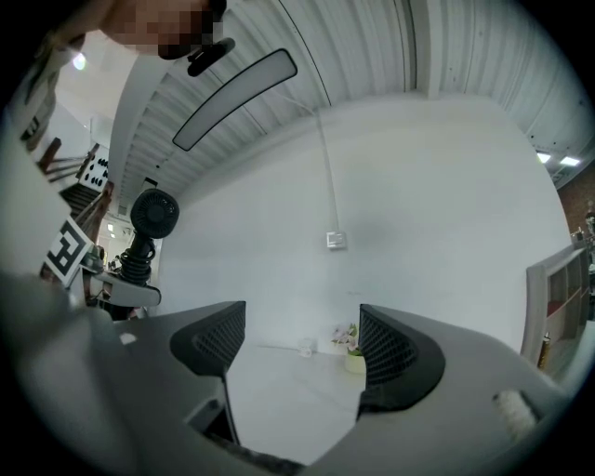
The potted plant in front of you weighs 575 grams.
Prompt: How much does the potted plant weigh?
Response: The potted plant weighs 575 grams.

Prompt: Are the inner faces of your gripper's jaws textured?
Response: Yes, they are textured.

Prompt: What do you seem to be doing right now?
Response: Possibly reaching out with an open gripper; the exact task isn't clear.

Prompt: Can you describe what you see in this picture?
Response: A wide-angle view past two open gripper jaws shows a white wall, a corrugated ceiling with a long light panel, a black device on the left and a small potted flower plant on a white surface.

Prompt: How much further away from here is the point at 213,279 than the flower pot seen at 354,359, in m? Tell me briefly.
Response: Something like 0.590 meters.

